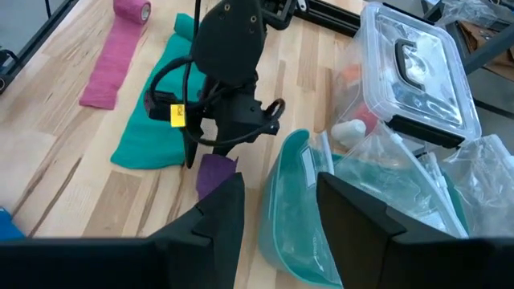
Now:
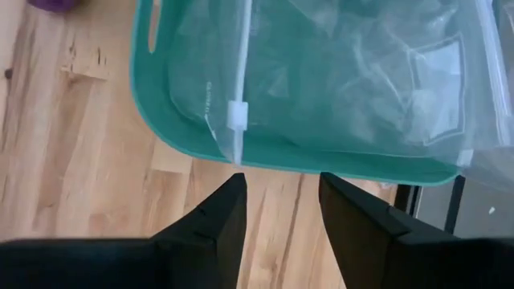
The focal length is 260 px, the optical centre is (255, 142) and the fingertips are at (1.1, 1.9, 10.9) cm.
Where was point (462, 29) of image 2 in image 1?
[437, 205]
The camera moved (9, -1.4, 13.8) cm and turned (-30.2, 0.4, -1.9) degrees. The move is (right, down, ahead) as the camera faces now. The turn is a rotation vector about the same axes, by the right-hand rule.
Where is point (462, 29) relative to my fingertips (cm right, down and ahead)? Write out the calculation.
Same point in image 1: (437, 205)
Lens distortion: small
With the camera's turn undone = (437, 205) rotated by (30.2, -0.4, 1.9) degrees = (436, 71)
Disparity in y = 71 - 29 = 42 px
Pixels from centre = 71 - 142 = -71 px
Depth = (focal length × move down - pixels from centre × move ahead) / disparity = (260 × (-1.4) - (-71) × 13.8) / 42 = (-364 - (-979.8)) / 42 = 615.8 / 42 = 14.7 cm
Right of the camera = (x - centre x) × depth / focal length = (462 - 255) × 14.7 / 260 = 11.7 cm
Down from the camera = (y - centre y) × depth / focal length = (29 - 142) × 14.7 / 260 = -6.4 cm
Offset = (right, down, depth) - fingertips = (11.7, -6.4, 14.7) - (1.1, 1.9, 10.9) = (10.6, -8.3, 3.8) cm
Between the fingers? no
